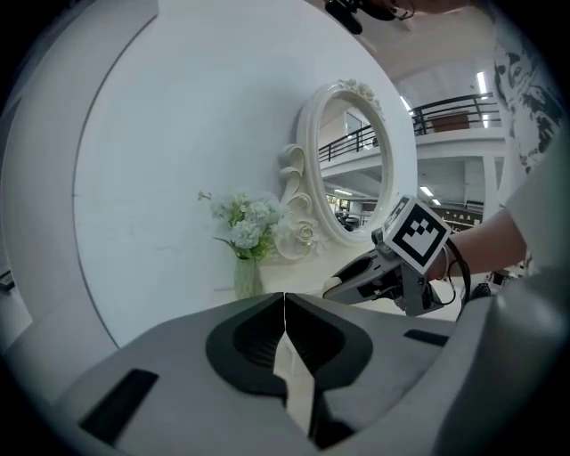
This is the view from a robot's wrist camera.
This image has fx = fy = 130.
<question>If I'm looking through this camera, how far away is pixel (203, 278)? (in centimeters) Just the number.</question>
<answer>33.3</answer>
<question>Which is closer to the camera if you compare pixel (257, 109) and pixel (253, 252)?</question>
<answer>pixel (253, 252)</answer>
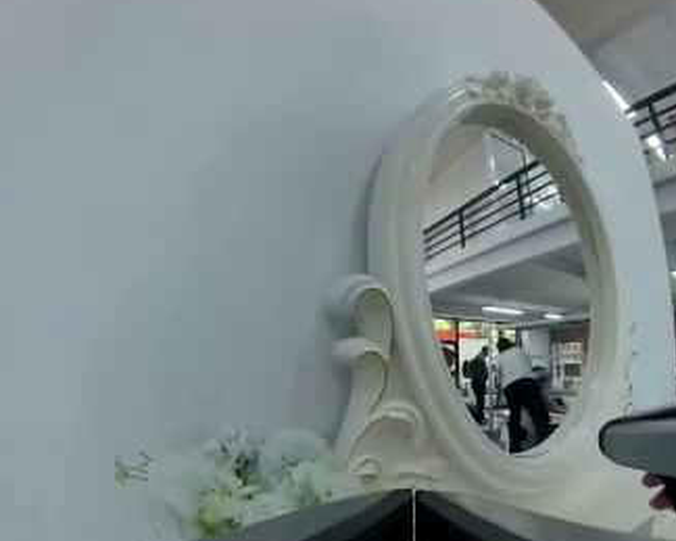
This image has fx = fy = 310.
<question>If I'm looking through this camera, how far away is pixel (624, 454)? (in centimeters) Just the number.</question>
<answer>10.5</answer>
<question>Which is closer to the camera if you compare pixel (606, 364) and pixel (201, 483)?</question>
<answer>pixel (201, 483)</answer>
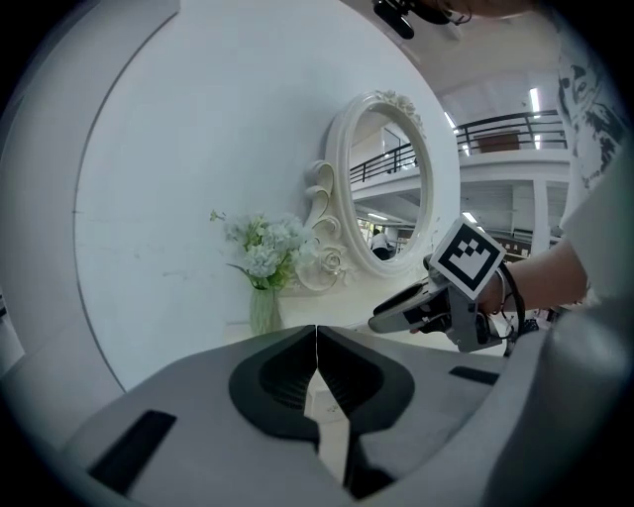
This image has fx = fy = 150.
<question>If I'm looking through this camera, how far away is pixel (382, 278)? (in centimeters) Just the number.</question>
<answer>46.8</answer>
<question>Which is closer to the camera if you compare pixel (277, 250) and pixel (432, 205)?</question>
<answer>pixel (277, 250)</answer>
